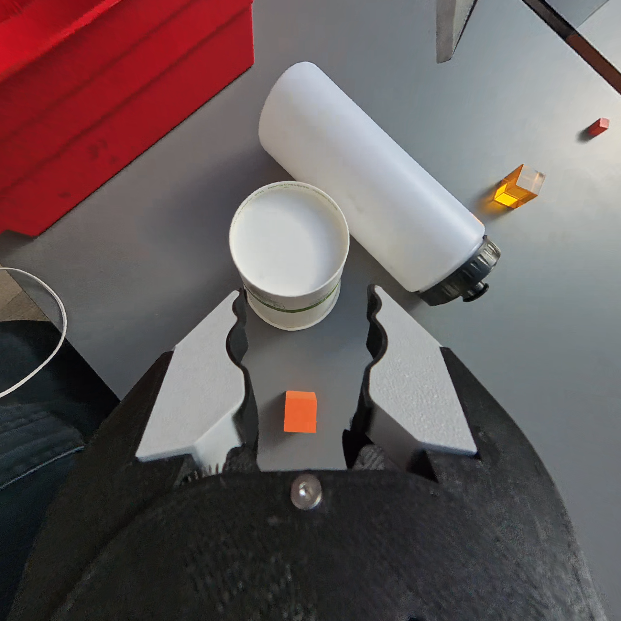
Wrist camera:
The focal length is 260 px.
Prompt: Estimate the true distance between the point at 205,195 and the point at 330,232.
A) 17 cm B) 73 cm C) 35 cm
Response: A

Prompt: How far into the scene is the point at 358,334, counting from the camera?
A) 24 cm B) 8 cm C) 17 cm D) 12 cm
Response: A

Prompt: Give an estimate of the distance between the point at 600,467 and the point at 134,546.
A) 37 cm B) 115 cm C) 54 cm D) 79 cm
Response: A

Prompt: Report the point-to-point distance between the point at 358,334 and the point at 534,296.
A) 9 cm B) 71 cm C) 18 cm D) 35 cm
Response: C

